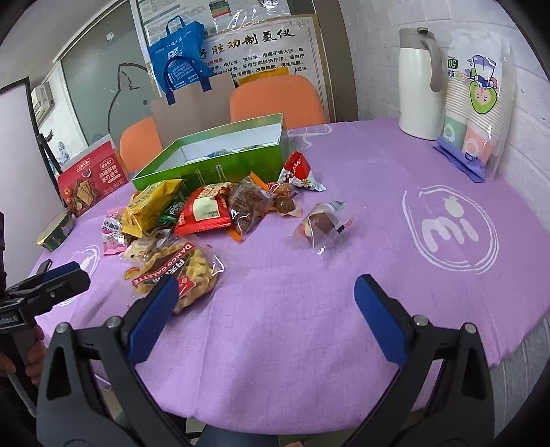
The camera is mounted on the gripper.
What's the camera depth reading for the spot at (x=264, y=367), in m? Digits only.

0.129

distance from camera to the spot at (x=129, y=207), in m? Digits only.

0.260

What's the depth to the spot at (x=386, y=149), in m? Digits only.

0.339

If I'm looking through this camera, how far away is the spot at (x=389, y=260), in m? Digits only.

0.173

How far from the spot at (x=264, y=367) is the spot at (x=389, y=260), in m? Digits only.

0.145

